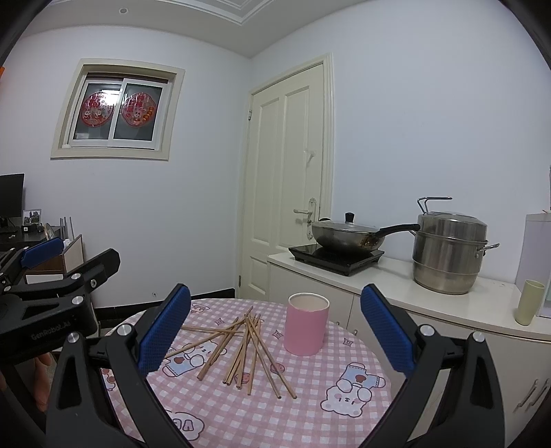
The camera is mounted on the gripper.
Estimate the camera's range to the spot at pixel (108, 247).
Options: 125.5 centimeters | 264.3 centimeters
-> 125.5 centimeters
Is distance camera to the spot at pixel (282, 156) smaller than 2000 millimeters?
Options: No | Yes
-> Yes
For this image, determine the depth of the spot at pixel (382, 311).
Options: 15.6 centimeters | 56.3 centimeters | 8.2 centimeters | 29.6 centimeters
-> 8.2 centimeters
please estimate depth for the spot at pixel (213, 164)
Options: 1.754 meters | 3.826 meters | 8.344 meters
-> 1.754 meters
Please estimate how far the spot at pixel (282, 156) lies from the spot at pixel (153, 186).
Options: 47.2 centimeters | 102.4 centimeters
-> 102.4 centimeters
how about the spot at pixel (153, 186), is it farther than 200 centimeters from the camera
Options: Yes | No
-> No
